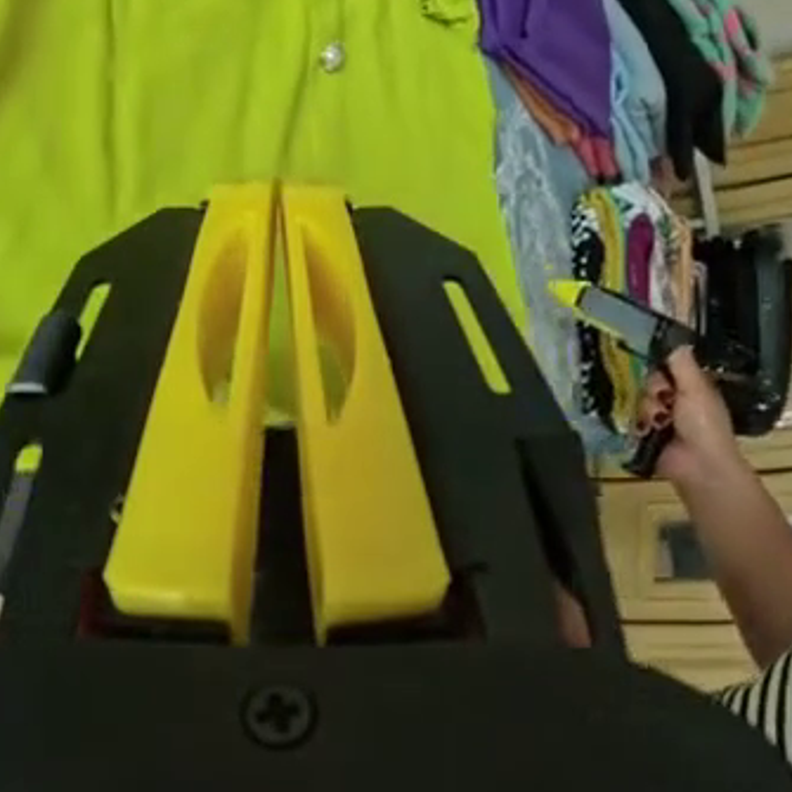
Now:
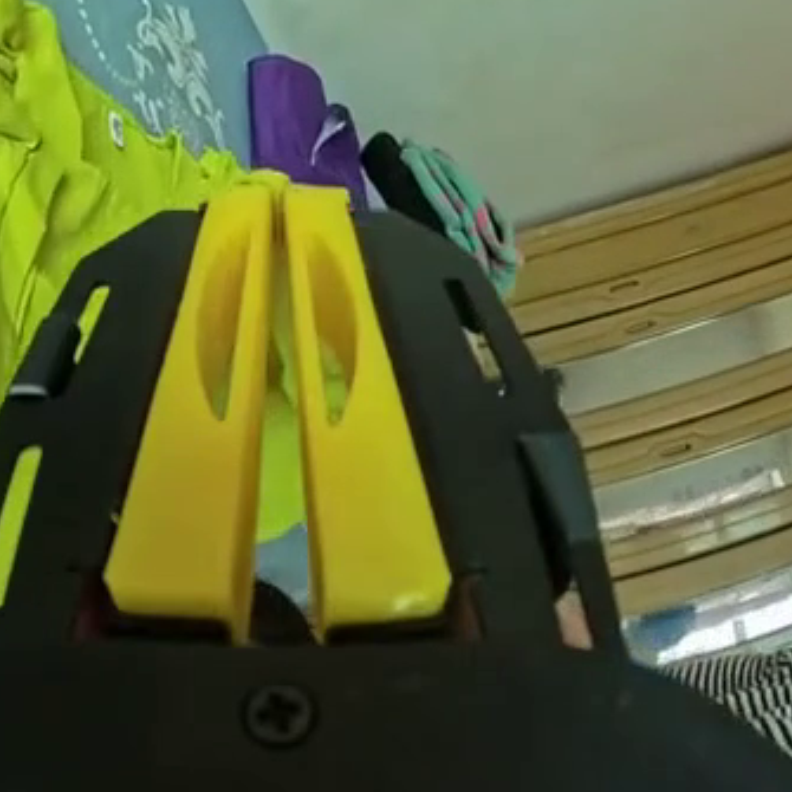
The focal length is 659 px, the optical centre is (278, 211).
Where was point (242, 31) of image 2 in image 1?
out of view
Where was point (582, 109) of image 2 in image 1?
out of view
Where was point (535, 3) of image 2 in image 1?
out of view
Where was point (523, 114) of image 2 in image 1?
out of view
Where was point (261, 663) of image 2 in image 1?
on the gripper
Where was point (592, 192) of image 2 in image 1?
out of view
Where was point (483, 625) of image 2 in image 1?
on the gripper
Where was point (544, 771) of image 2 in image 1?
on the gripper
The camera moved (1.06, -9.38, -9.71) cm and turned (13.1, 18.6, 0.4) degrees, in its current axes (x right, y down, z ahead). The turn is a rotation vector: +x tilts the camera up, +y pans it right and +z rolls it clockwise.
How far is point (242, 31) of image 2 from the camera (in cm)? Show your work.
Same point in image 1: out of view, so can't triangulate
Depth by eye ≈ 122.2 cm
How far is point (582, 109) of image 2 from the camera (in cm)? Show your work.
Same point in image 1: out of view, so can't triangulate
Depth by eye ≈ 176.7 cm
